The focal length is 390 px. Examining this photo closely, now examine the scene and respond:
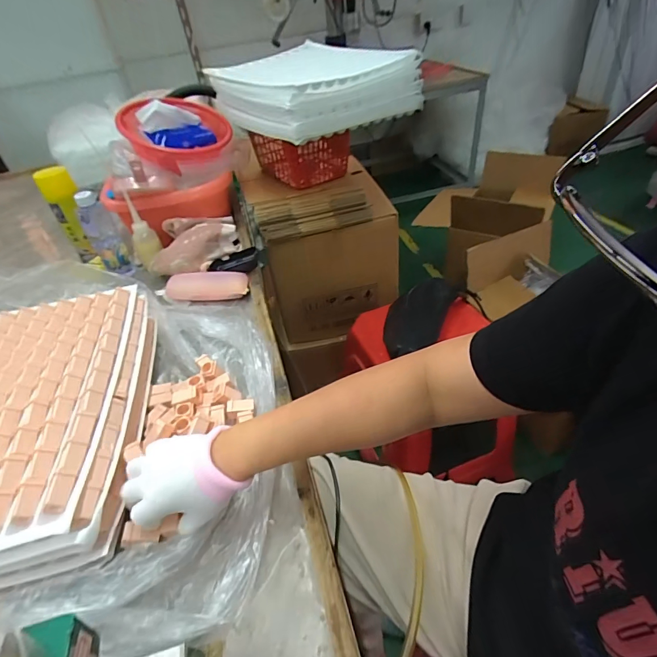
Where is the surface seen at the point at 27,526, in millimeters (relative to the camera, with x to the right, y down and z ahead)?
(-272, 179, 357)

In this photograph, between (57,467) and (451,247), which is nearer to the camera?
(57,467)

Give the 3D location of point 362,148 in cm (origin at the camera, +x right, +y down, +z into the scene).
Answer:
(21.9, -114.7, 252.1)

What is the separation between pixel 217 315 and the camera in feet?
2.19

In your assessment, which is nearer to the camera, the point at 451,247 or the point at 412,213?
the point at 451,247

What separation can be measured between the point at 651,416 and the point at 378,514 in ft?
1.18

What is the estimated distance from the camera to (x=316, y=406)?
395 mm

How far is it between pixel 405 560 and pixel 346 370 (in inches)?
19.56

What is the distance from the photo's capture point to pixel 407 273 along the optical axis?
6.547 feet

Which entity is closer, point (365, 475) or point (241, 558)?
point (241, 558)

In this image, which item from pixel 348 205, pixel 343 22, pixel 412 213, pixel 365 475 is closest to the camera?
pixel 365 475

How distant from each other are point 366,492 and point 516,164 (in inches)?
65.50

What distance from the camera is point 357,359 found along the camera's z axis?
912 mm

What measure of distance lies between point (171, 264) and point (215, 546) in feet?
1.79

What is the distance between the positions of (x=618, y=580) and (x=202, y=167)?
0.90 meters

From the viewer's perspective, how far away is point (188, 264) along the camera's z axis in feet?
2.57

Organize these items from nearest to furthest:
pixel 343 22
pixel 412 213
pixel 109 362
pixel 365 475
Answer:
pixel 109 362 < pixel 365 475 < pixel 343 22 < pixel 412 213

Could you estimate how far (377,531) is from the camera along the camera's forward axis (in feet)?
1.62

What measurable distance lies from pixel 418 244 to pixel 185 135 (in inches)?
51.16

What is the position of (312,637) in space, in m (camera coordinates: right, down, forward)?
(-0.014, 0.274, 0.350)

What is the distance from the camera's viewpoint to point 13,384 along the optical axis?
1.588 feet

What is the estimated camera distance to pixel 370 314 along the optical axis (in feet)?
2.98

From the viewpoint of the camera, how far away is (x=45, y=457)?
0.40 metres
